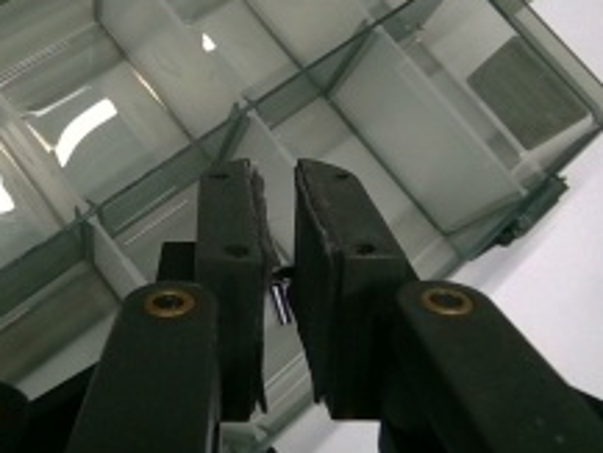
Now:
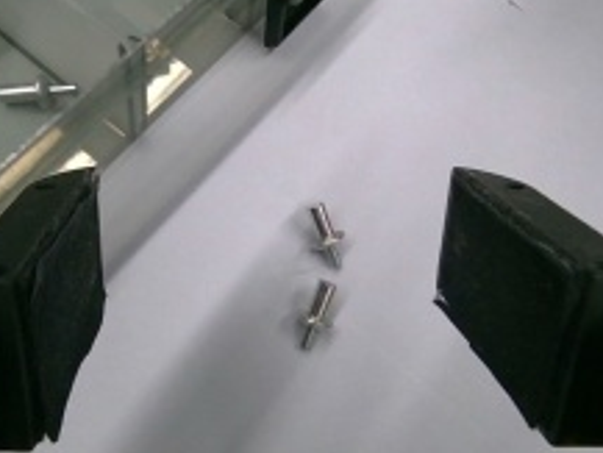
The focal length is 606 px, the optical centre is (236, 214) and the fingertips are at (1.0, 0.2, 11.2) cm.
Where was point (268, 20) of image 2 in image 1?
[479, 250]
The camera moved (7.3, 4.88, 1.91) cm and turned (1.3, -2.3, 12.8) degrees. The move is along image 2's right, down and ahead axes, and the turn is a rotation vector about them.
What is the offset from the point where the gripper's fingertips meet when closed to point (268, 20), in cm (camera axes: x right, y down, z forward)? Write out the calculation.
In image 1: (479, 250)
Lens distortion: small
Corrected for the turn = (479, 250) rotated by (-1.3, 2.3, -12.8) degrees = (511, 206)
Disparity in x = 511 - 268 = 243 px
Pixels from centre = 511 - 236 = 275 px
Depth = (focal length * move right - pixels from centre * move ahead) / disparity = (606 * 7.3 - 275 * 1.91) / 243 = (4423.8 - 525.25) / 243 = 3898.55 / 243 = 16.0 cm
Right of the camera = (x - centre x) * depth / focal length = (268 - 236) * 16.0 / 606 = 0.8 cm
Down from the camera = (y - centre y) * depth / focal length = (20 - 214) * 16.0 / 606 = -5.1 cm
From the fingertips = (right, down, depth) - fingertips = (0.8, -5.1, 16.0) - (1.0, 0.2, 11.2) = (-0.2, -5.3, 4.8) cm
Between the fingers? no
